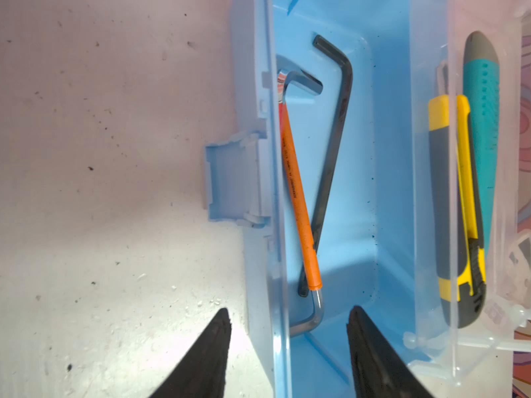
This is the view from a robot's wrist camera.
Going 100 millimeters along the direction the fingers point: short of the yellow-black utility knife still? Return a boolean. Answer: False
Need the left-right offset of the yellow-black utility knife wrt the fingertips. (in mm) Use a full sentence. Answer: Relative to the jaws, the side-to-side position of the yellow-black utility knife is 122 millimeters right.
